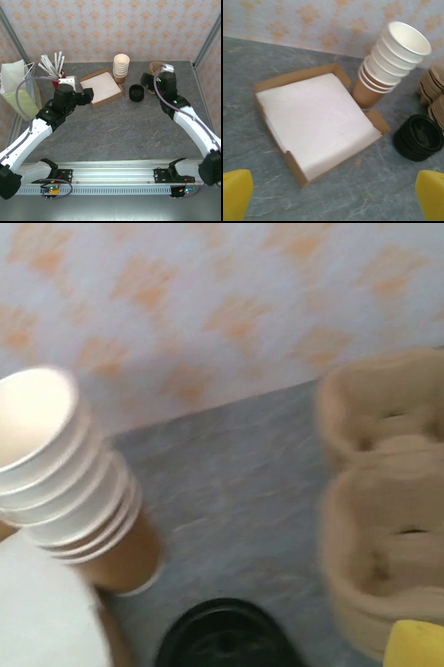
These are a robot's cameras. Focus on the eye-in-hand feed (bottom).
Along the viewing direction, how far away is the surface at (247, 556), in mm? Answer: 409
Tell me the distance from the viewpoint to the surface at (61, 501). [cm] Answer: 28.9
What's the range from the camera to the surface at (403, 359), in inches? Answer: 14.6
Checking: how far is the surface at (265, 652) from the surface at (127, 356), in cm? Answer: 31.9
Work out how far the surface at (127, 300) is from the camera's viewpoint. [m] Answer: 0.448
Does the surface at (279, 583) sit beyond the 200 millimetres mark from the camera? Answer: Yes.
